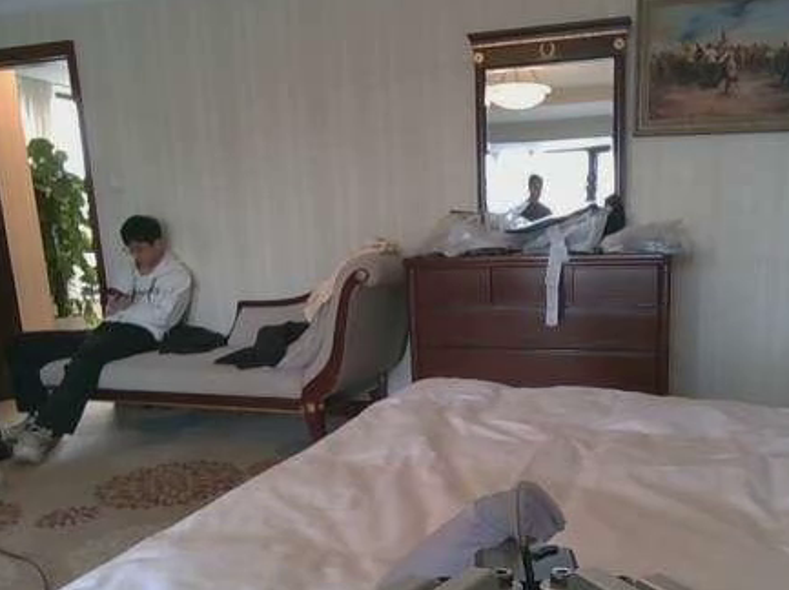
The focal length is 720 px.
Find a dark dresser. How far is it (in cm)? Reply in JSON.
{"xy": [478, 306], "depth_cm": 318.9}
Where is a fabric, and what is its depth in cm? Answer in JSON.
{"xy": [161, 294], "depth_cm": 401.6}
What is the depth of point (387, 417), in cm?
143.7
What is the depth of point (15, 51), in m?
4.163
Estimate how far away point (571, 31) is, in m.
3.230
